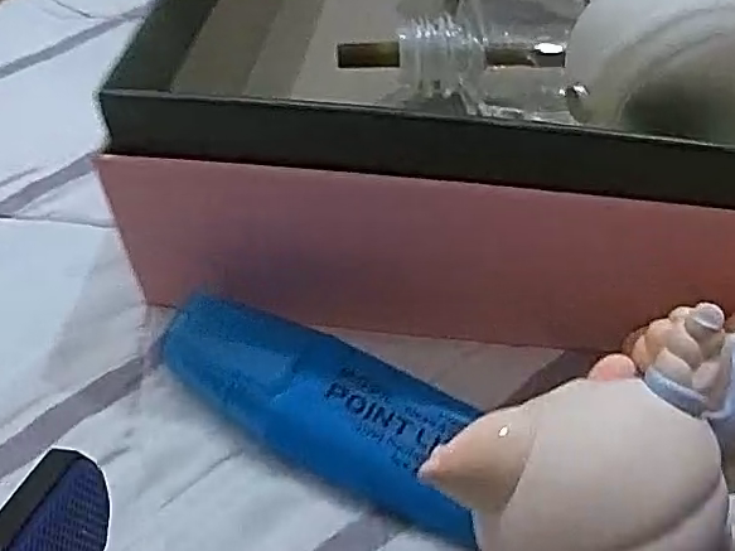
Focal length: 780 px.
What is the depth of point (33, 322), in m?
0.16
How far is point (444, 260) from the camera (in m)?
0.15
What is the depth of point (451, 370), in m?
0.16
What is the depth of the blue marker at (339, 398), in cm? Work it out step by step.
True size ≈ 2.6 cm
Endpoints: (303, 473), (364, 350)
Apparent size = sqrt((364 - 303)^2 + (473 - 350)^2) = 137 px
Distance from the camera = focal length * true size / apparent size = 780 * 2.6 / 137 = 14.8 cm
